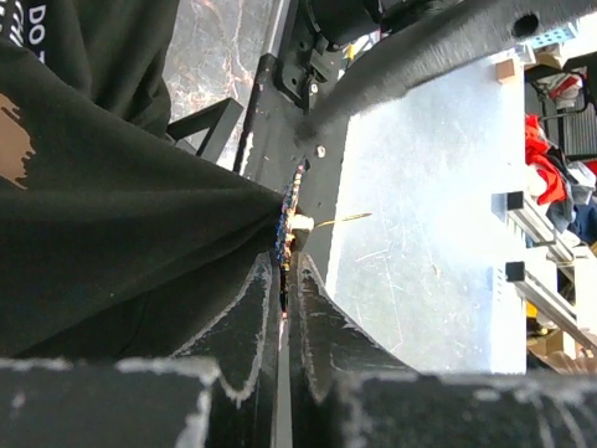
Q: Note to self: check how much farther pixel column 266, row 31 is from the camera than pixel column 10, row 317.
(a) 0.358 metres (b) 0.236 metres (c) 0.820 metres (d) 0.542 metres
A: b
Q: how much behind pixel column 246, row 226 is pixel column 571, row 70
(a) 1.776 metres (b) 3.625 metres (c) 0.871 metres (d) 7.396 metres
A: b
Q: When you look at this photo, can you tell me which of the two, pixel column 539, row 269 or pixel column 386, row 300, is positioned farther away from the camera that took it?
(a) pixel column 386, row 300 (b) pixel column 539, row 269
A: b
